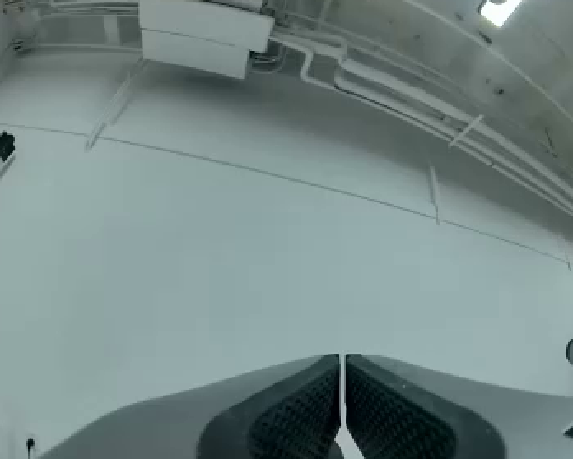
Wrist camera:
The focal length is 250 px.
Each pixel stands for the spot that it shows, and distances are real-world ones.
Measured point to point, the point at (531, 119) and the point at (374, 298) are 3.00 m apart.
Measured point to point, the point at (532, 209) and the point at (213, 101) are 3.61 m apart.
Measured point to point, the point at (279, 333) and the point at (374, 283) are 0.60 m apart.
The depth of the point at (144, 387) is 0.92 m.
The estimated depth of the point at (531, 119) from the camera is 1.93 m.
Comparing how far the point at (374, 283) and the point at (532, 209) are from the camera, the nearer is the point at (374, 283).
